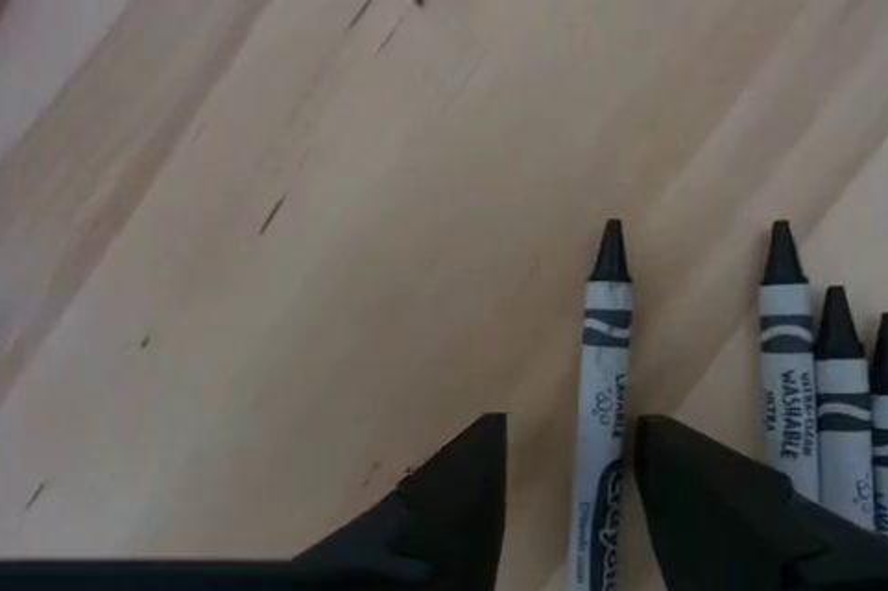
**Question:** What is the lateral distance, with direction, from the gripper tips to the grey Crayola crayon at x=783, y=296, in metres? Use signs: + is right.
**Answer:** +0.032

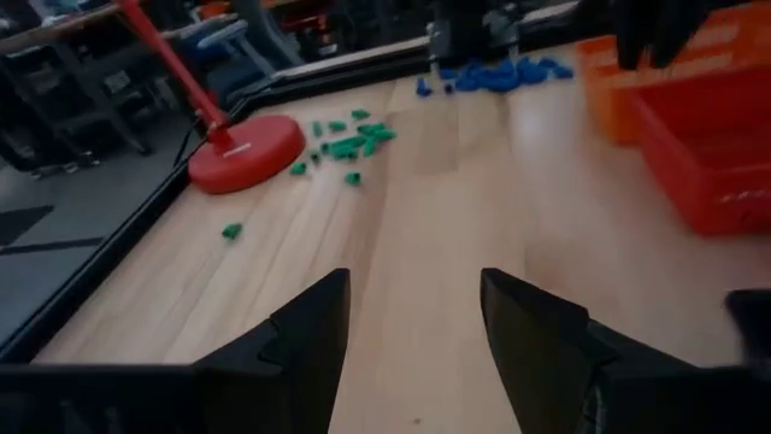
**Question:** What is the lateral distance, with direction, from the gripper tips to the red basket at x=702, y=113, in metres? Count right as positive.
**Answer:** +0.220

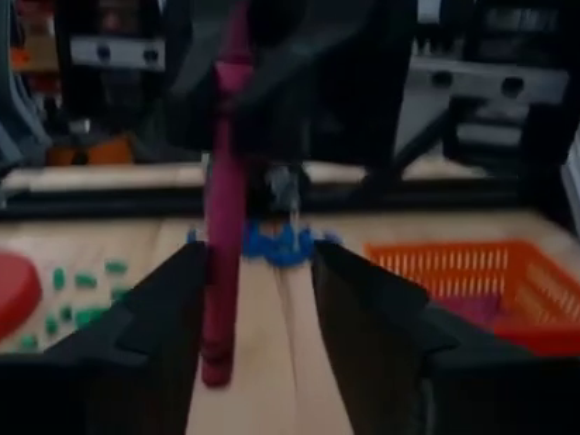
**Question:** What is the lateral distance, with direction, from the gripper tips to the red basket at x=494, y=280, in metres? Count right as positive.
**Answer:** +0.235

